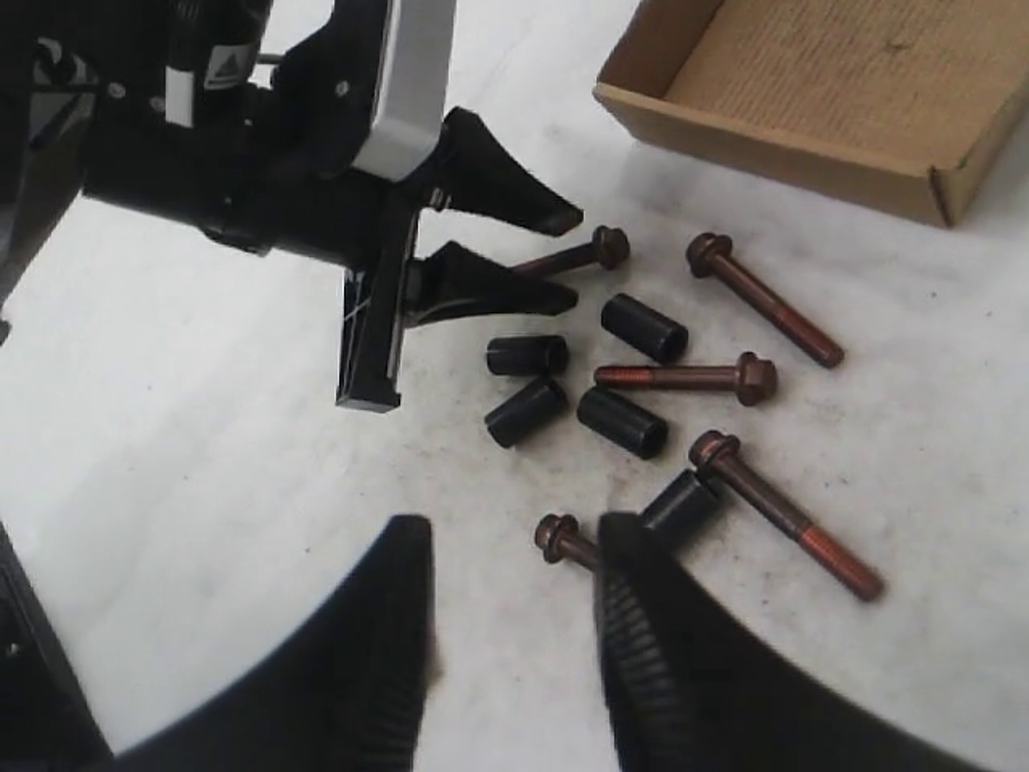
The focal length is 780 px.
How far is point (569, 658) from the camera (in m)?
0.30
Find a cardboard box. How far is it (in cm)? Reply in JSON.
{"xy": [885, 105], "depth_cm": 30.8}
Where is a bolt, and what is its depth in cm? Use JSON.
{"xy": [709, 256], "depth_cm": 31.3}
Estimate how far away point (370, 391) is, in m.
0.28
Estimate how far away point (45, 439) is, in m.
0.58
